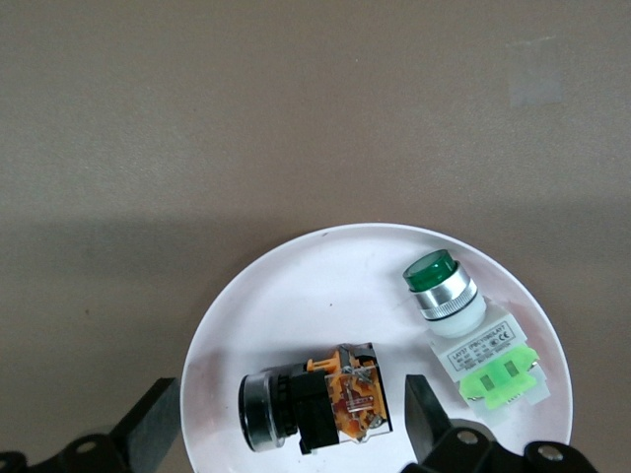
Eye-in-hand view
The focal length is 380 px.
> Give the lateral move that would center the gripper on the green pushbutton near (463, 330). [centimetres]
right by 7.3 cm
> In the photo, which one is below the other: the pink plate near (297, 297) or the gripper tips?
the gripper tips
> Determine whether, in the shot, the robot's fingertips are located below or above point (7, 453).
above
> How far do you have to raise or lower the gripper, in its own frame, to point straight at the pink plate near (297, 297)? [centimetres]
up by 3.1 cm
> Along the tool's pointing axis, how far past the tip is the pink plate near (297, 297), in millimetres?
31 mm
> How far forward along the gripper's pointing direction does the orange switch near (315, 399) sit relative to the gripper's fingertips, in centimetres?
0.5 cm
